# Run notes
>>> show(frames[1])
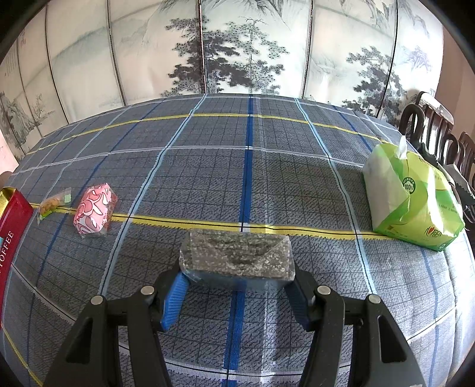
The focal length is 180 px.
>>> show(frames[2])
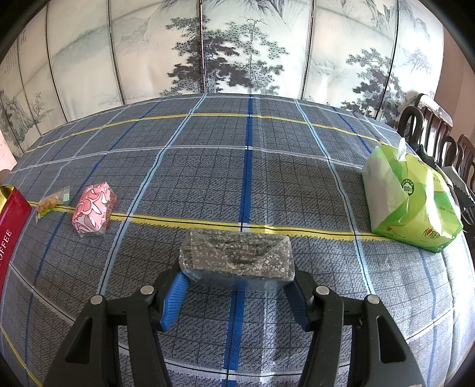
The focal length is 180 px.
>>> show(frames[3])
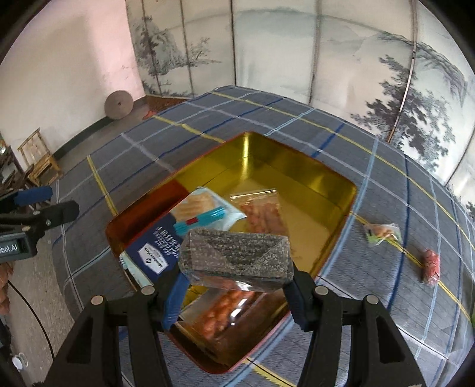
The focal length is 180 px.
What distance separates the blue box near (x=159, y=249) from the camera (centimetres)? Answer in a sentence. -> In camera coordinates, the blue box near (x=159, y=249) has a depth of 14.7 cm.
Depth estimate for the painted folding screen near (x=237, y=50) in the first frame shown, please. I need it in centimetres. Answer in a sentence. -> The painted folding screen near (x=237, y=50) in the first frame shown has a depth from the camera of 58.2 cm.
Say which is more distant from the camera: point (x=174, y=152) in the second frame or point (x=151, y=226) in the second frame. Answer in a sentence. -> Out of point (x=174, y=152) in the second frame and point (x=151, y=226) in the second frame, the one further from the camera is point (x=174, y=152) in the second frame.
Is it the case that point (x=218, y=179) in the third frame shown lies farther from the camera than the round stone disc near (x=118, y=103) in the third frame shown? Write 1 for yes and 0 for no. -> 0
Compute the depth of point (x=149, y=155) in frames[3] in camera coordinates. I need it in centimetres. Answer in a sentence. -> The range from the camera to point (x=149, y=155) in frames[3] is 31.0 cm.
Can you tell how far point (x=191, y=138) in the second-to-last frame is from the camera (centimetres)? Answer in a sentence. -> As far as I can tell, point (x=191, y=138) in the second-to-last frame is 22.9 cm from the camera.
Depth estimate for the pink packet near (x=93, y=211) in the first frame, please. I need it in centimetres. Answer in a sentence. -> The pink packet near (x=93, y=211) in the first frame sits 12.4 cm from the camera.
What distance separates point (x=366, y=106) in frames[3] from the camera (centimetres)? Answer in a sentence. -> The distance between the lens and point (x=366, y=106) in frames[3] is 61.9 cm.
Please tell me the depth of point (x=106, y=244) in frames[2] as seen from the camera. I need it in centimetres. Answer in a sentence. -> From the lens, point (x=106, y=244) in frames[2] is about 12.8 cm away.
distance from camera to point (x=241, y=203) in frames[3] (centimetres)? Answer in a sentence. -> Relative to the camera, point (x=241, y=203) in frames[3] sits at a depth of 20.9 cm.
